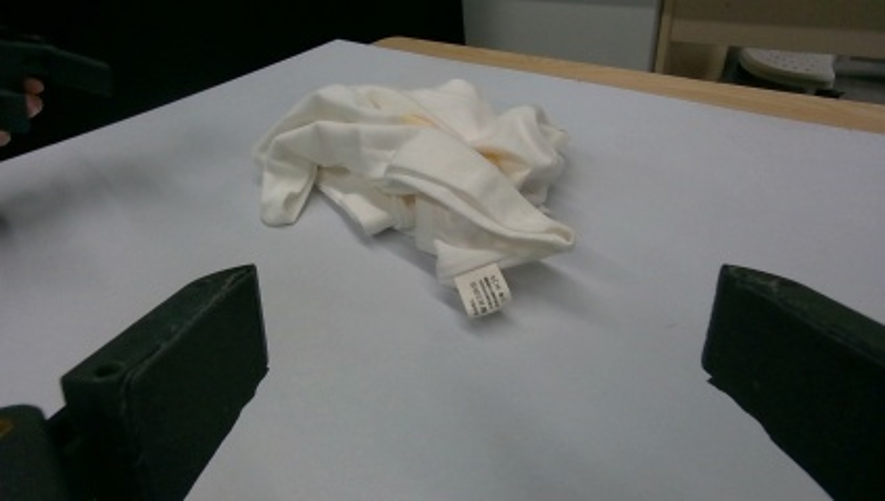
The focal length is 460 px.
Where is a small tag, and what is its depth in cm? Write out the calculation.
Pixel: (483, 289)
Opposite edges: (461, 299), (506, 281)
Span in the image = √((506 − 461)² + (299 − 281)²) = 48 px
Physical span ≈ 2.2 cm
Depth = focal length × physical span ÷ span in the image = 460 × 2.2 ÷ 48 = 21.1 cm
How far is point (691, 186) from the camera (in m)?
0.27
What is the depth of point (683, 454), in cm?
15.3
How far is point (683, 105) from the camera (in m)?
0.35
